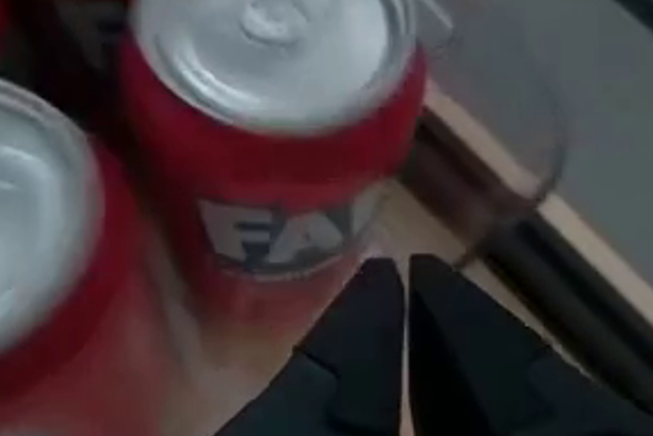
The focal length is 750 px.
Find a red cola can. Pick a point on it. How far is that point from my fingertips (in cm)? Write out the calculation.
Where the fingertips would meet: at (386, 282), depth ≈ 10.9 cm
Red cola can: at (272, 53), depth ≈ 14.1 cm
Forward = object depth - fingertip depth = 14.1 - 10.9 = 3.2 cm
Right of the fingertips ≈ -1.8 cm
Down from the fingertips ≈ -3.8 cm
Straight-line distance = √(forward² + right² + down²) = √(3.2² + (-1.8)² + (-3.8)²) = 5.3 cm
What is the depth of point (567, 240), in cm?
24.8
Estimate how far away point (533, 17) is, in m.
1.446
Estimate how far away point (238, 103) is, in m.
0.134
